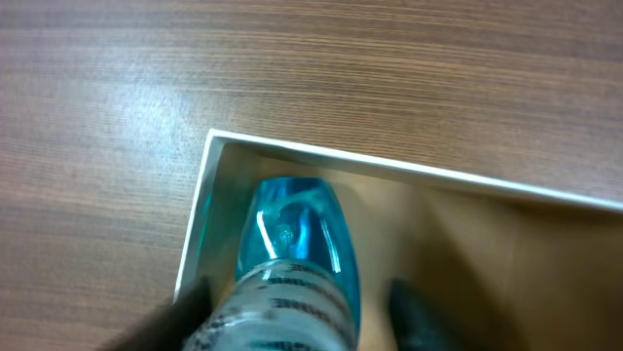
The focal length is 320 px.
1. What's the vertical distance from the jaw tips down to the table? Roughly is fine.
13 centimeters
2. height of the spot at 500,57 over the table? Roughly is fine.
0 centimeters
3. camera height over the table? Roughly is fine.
23 centimeters
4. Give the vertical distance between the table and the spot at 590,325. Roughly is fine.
7 centimeters
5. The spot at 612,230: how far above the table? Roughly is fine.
8 centimeters
